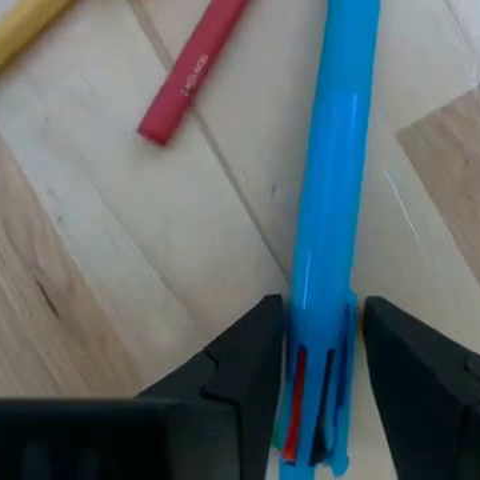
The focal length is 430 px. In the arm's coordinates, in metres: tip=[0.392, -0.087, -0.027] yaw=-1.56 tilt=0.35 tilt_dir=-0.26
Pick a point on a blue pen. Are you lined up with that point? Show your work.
Blue pen: at (331, 200)
Spot straight below the gripper: (325, 320)
Gap right in the picture ~ -0.004 m
Gap up in the picture ~ 0.028 m
Picture right, in the arm's axes = (cos(yaw), sin(yaw)) = (cos(-1.56), sin(-1.56)) = (0.011, -1.000)
Picture up, in the arm's axes = (-sin(yaw), cos(yaw)) = (1.000, 0.011)
Move = gap right * picture right + gap up * picture up = -0.004 * (0.011, -1.000) + 0.028 * (1.000, 0.011) = (0.028, 0.004) m
Target = tip + move = (0.392, -0.087) + (0.028, 0.004) = (0.420, -0.083) m
Length of the move = sqrt(0.028**2 + 0.004**2) = 0.028 m
Lined up (within 0.02 m)? 0.028 >= 0.02, so no
